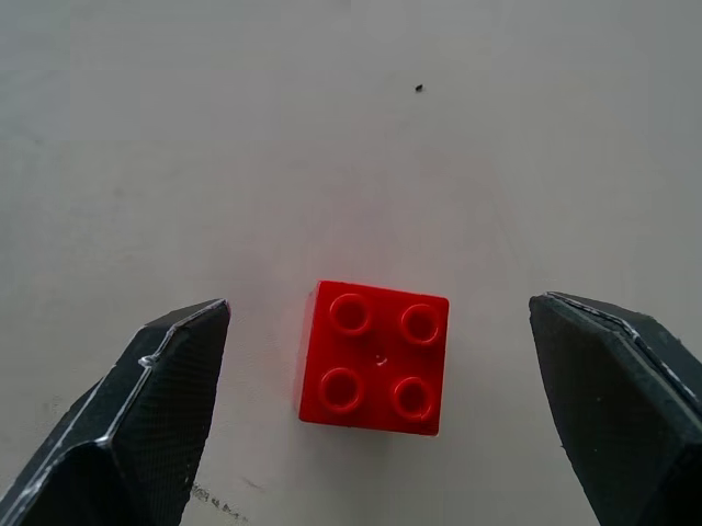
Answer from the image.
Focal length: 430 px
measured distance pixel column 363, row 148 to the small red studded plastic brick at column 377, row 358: 71 millimeters
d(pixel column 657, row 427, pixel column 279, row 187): 106 millimeters
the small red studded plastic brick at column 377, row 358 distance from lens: 104 millimeters
